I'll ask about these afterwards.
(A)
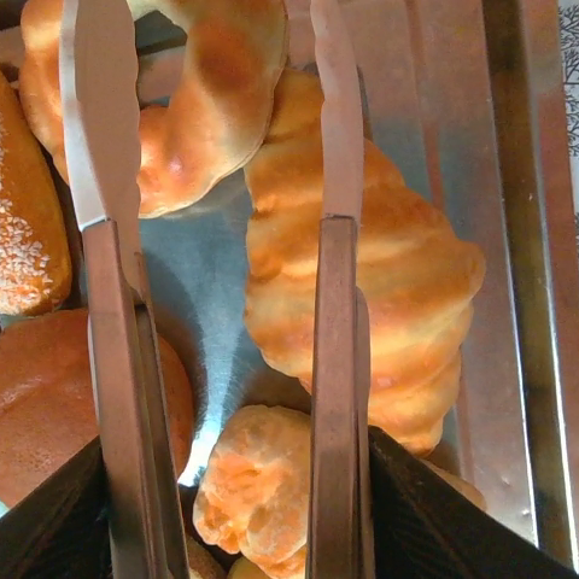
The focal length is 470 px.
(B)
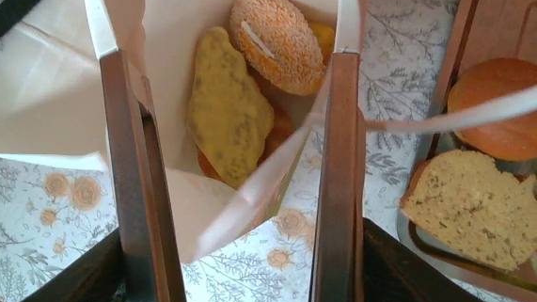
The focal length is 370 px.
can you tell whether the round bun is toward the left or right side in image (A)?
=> Left
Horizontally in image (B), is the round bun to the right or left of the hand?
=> Right
